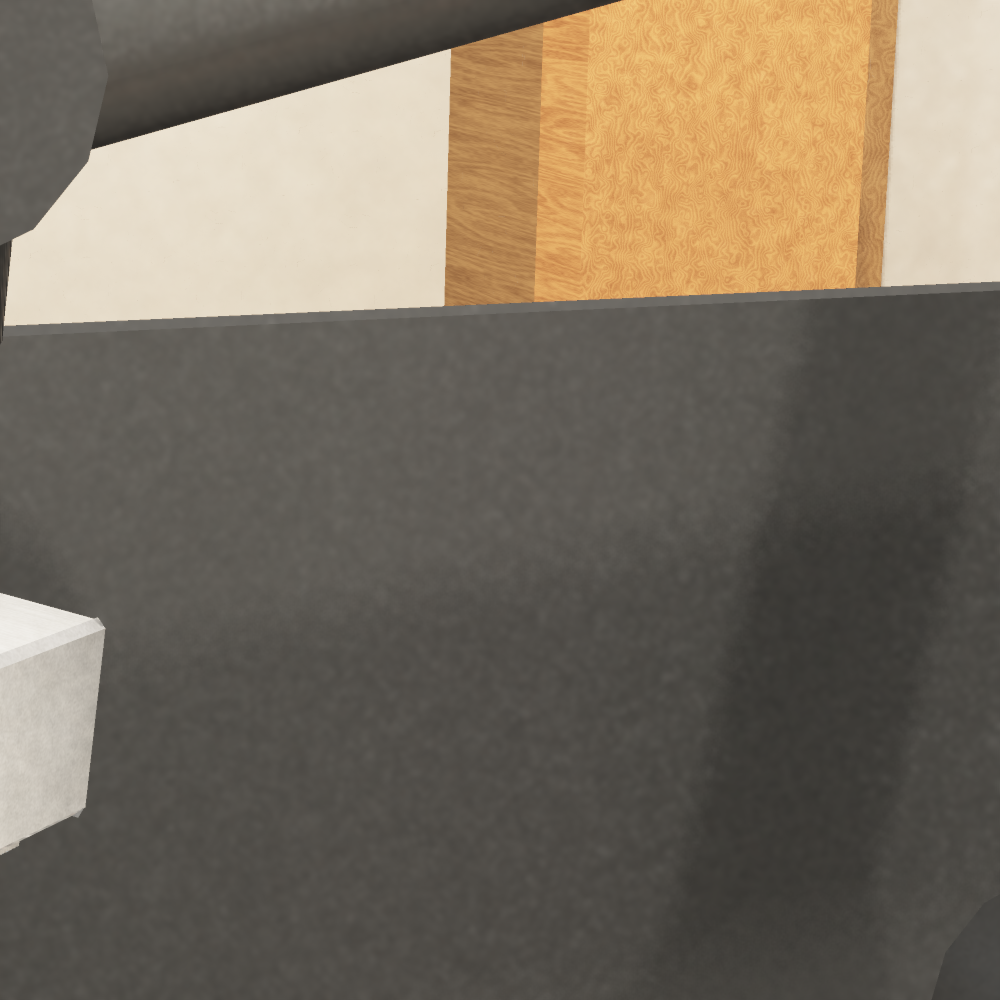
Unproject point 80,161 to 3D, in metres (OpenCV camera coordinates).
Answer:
(-0.100, -0.081, 0.679)

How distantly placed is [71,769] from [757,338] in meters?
0.389

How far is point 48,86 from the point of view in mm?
672

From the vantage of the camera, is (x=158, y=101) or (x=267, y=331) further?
(x=267, y=331)

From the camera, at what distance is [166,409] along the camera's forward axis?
0.953 m

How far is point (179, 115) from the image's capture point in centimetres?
72.2

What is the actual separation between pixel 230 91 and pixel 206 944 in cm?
38.8

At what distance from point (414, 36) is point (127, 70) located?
78 mm

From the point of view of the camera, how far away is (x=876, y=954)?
3.718 feet

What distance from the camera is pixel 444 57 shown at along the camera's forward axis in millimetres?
3640

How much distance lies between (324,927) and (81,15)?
443 millimetres

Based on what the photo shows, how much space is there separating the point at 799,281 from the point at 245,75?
5.960 ft

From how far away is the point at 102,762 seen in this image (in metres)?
0.970

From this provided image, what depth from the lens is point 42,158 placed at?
2.217ft

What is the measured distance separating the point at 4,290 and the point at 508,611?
34.1 cm

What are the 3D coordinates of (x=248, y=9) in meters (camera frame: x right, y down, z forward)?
(-0.062, -0.122, 0.702)

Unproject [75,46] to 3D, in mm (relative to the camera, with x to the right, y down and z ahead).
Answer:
(-101, -108, 672)

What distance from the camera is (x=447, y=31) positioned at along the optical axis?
73.4 centimetres

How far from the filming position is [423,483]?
3.281 ft

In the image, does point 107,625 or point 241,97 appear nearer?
point 241,97

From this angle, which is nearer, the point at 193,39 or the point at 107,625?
the point at 193,39
